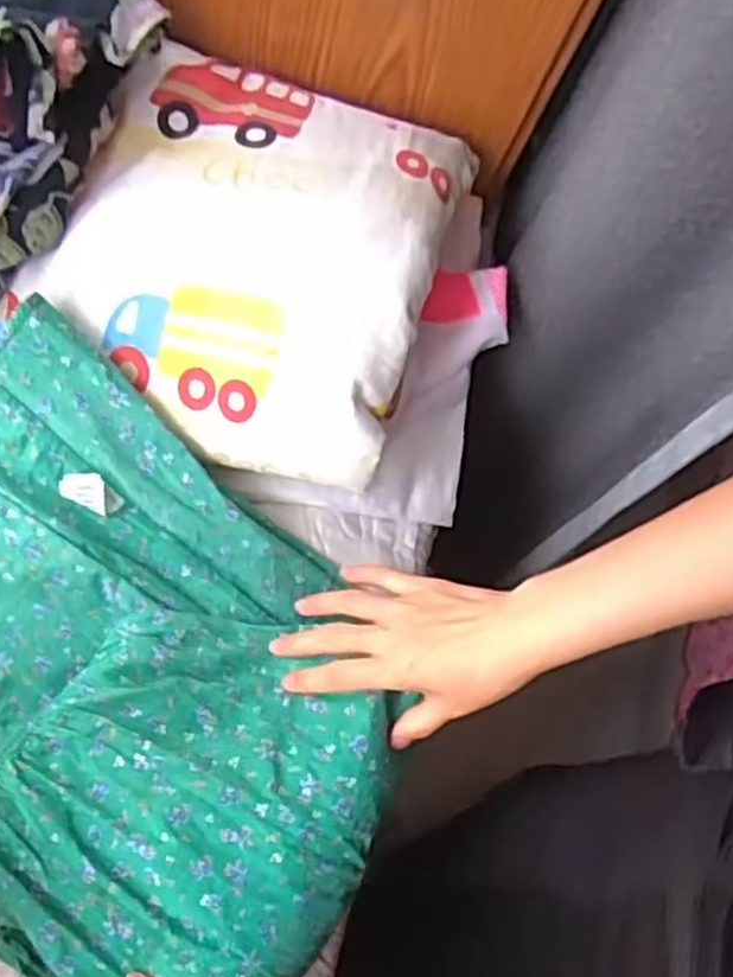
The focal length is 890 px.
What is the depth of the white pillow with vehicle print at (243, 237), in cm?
59.8
